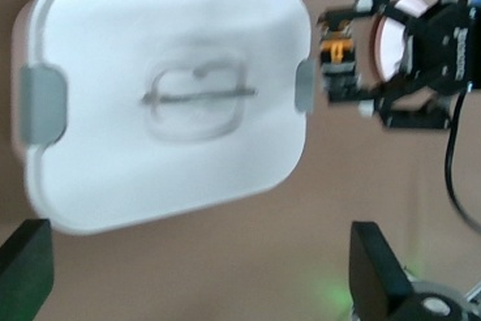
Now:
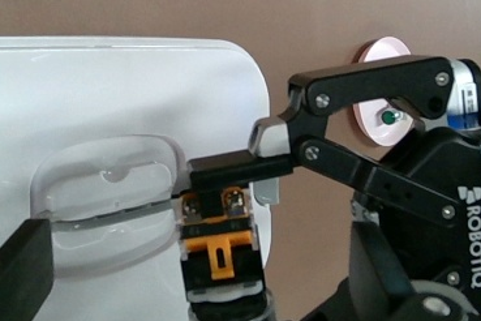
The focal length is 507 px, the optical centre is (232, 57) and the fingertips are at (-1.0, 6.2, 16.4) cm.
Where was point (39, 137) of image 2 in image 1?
[154, 39]
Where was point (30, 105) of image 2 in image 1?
[150, 15]
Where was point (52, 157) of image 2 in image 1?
[162, 54]
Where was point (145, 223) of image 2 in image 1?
[217, 111]
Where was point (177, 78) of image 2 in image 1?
[246, 6]
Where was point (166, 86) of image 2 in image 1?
[237, 11]
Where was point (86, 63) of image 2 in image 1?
out of view
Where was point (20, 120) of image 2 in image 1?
[143, 25]
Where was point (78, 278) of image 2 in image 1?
[171, 142]
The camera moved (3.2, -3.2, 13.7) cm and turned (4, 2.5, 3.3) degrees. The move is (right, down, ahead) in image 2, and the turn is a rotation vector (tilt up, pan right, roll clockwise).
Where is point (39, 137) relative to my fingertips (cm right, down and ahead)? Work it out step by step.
Same point in image 1: (154, 39)
Lens distortion: small
Corrected for the turn = (154, 39) rotated by (-4, -2.5, -3.3) degrees = (131, 80)
Shift in x = 131 - 39 = 92 px
Pixels from centre = 131 - 232 = -101 px
Depth = (focal length · move right - pixels from centre · move ahead) / shift = (507 · 3.2 - (-101) · 13.7) / 92 = (1622.4 - (-1383.7)) / 92 = 3006.1 / 92 = 32.7 cm
Right of the camera = (x - centre x) · depth / focal length = (39 - 232) · 32.7 / 507 = -12.4 cm
Down from the camera = (y - centre y) · depth / focal length = (137 - 57) · 32.7 / 507 = 5.2 cm
Offset = (right, down, depth) - fingertips = (-12.4, 5.2, 32.7) - (-1.0, 6.2, 16.4) = (-11.4, -1.0, 16.3) cm
Would the fingertips close on that exact spot? no
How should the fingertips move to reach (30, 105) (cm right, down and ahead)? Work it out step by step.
Same point in image 1: (150, 15)
Lens distortion: small
Corrected for the turn = (150, 15) rotated by (-4, -2.5, -3.3) degrees = (126, 56)
Shift in x = 126 - 30 = 96 px
Pixels from centre = 126 - 232 = -106 px
Depth = (focal length · move right - pixels from centre · move ahead) / shift = (507 · 3.2 - (-106) · 13.7) / 96 = (1622.4 - (-1452.2)) / 96 = 3074.6 / 96 = 32.0 cm
Right of the camera = (x - centre x) · depth / focal length = (30 - 232) · 32.0 / 507 = -12.7 cm
Down from the camera = (y - centre y) · depth / focal length = (105 - 57) · 32.0 / 507 = 3.0 cm
Offset = (right, down, depth) - fingertips = (-12.7, 3.0, 32.0) - (-1.0, 6.2, 16.4) = (-11.7, -3.2, 15.6) cm
Would the fingertips close on that exact spot? no
